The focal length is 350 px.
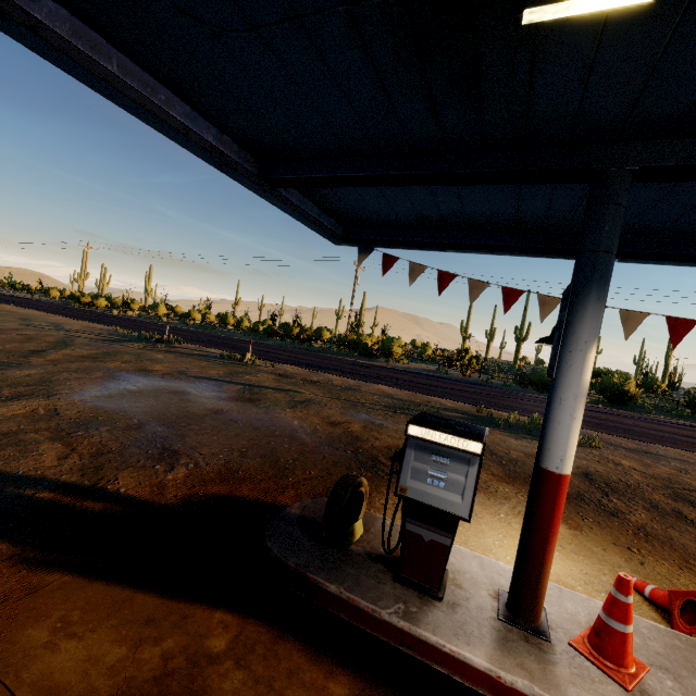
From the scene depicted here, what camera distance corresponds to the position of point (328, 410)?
972 centimetres

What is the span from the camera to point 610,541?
5.00m

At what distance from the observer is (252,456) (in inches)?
240

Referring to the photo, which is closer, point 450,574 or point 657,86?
point 657,86

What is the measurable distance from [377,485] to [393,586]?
247 centimetres

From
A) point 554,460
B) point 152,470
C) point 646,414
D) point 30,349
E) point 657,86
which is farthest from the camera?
point 646,414

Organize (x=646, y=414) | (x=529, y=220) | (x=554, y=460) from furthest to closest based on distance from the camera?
1. (x=646, y=414)
2. (x=529, y=220)
3. (x=554, y=460)

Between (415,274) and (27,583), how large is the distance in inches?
225

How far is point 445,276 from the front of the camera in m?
5.57

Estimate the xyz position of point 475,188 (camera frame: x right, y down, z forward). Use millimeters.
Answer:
(1468, -1830, 3998)

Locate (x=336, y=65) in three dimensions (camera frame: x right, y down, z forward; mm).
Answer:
(-81, -1992, 2457)

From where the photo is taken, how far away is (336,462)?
636 centimetres

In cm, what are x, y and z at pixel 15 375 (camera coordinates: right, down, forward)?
(-837, 70, 877)

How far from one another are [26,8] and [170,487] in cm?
475

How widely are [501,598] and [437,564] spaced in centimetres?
74

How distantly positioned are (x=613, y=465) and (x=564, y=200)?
7459 millimetres

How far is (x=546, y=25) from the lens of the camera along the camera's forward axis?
1907mm

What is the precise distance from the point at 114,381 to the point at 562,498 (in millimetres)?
10700

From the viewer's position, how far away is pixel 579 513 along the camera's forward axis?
568cm

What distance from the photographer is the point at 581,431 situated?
11.5 m

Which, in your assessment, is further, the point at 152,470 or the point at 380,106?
the point at 152,470

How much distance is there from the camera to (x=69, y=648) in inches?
94.7

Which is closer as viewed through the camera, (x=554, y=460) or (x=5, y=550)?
(x=554, y=460)
